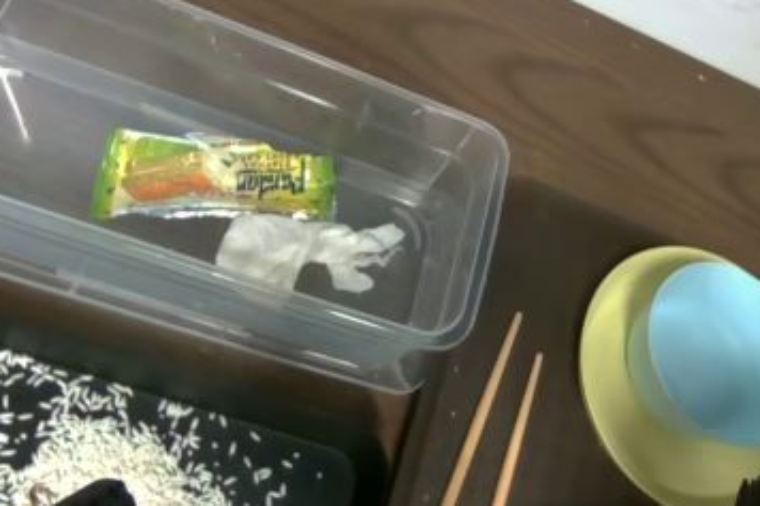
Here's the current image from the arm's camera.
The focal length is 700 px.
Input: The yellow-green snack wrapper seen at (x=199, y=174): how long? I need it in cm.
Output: around 13.2 centimetres
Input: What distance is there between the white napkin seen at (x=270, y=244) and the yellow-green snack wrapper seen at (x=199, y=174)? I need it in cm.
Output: around 6.5 centimetres
